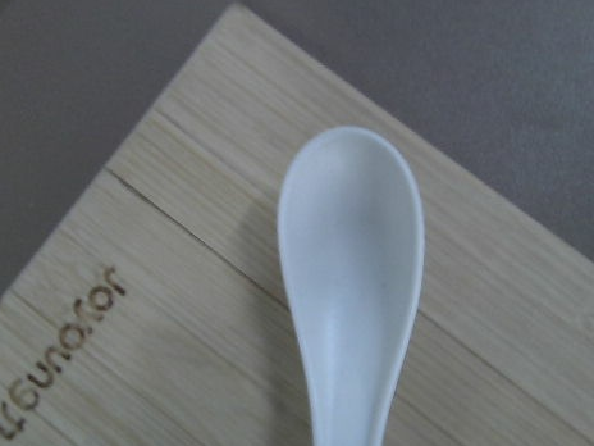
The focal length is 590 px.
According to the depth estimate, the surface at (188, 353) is 0.167 m from the camera.
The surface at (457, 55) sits 0.193 m from the camera.
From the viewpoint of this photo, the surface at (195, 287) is 0.169 m away.
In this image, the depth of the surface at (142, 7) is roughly 0.196 m.
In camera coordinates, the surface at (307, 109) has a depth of 0.176 m.
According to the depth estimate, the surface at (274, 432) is 0.164 m from the camera.
